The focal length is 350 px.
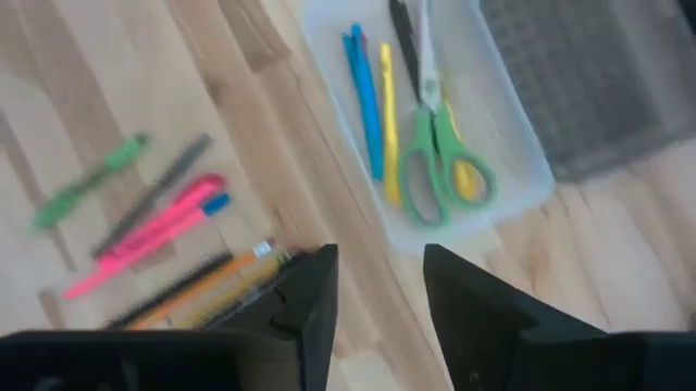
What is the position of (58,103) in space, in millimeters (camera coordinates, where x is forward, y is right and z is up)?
(321, -268, 86)

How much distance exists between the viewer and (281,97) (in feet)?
1.030

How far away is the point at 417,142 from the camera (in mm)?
293

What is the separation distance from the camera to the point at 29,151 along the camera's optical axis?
32.1 cm

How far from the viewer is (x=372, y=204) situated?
311 millimetres

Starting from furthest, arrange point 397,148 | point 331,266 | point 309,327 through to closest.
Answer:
point 397,148, point 331,266, point 309,327

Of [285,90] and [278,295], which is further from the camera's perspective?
[285,90]

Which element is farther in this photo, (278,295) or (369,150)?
(369,150)

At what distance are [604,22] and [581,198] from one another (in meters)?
0.153

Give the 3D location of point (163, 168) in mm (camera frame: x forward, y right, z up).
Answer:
(317, -168, 26)

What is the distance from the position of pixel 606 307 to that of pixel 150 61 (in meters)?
0.461

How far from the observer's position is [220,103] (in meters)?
0.316

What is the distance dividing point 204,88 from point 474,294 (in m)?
0.313

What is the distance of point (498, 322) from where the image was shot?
0.210 feet

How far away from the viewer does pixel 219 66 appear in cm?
31.6

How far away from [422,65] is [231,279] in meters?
0.253

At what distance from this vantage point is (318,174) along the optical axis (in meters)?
0.312

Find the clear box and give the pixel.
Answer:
[511,163]
